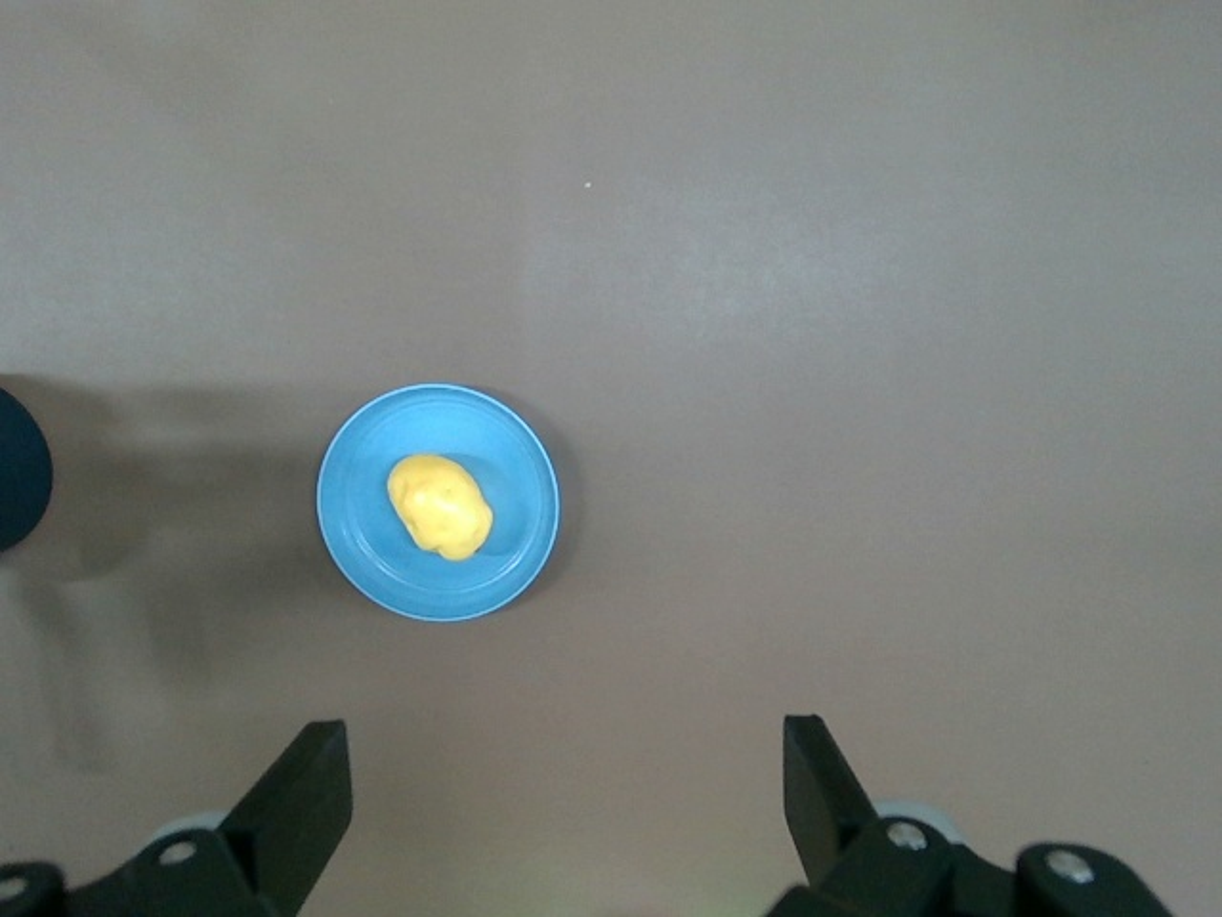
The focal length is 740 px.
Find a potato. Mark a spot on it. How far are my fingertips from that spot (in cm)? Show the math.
Where the fingertips would meet: at (567, 730), depth: about 16.4 cm
Potato: at (440, 503), depth: about 57.0 cm
Ahead = object depth - fingertip depth = 57.0 - 16.4 = 40.6 cm
Right of the fingertips: about -12.5 cm
Down from the fingertips: about -2.7 cm
Straight-line distance = sqrt(ahead^2 + right^2 + down^2) = sqrt(40.6^2 + (-12.5)^2 + (-2.7)^2) = 42.6 cm
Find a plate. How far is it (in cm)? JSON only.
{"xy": [527, 564], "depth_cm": 61.7}
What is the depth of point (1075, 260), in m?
0.590
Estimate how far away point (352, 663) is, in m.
0.649
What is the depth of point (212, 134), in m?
0.577
